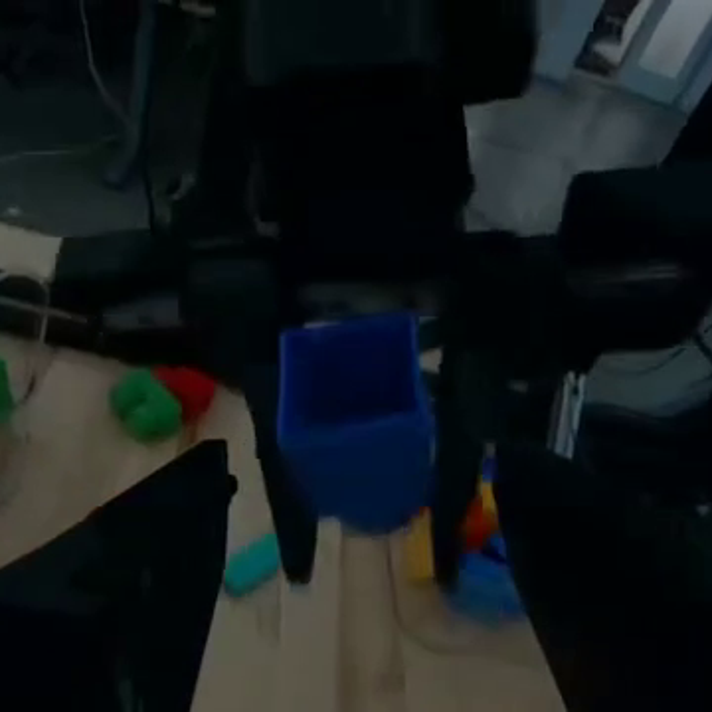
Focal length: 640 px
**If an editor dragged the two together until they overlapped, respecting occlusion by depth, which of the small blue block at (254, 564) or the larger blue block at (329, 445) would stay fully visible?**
the larger blue block

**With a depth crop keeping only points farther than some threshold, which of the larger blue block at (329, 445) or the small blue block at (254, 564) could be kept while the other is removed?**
the small blue block

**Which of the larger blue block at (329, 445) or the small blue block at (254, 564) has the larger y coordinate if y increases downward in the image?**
the small blue block

